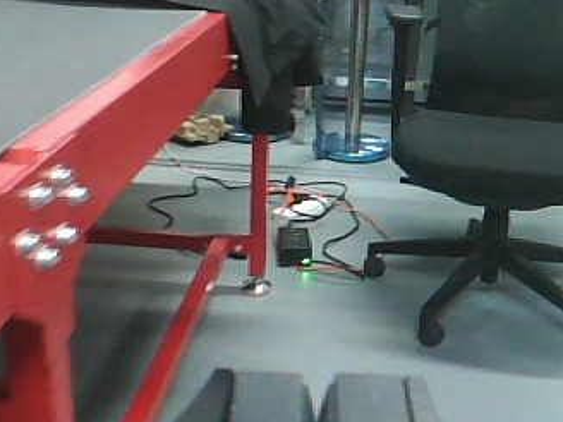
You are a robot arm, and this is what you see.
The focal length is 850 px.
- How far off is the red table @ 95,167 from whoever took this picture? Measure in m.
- 0.754 m
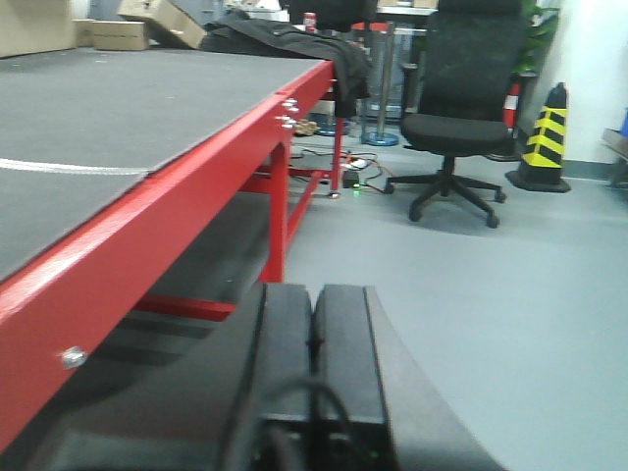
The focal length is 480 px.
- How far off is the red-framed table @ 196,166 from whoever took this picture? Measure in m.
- 0.647 m
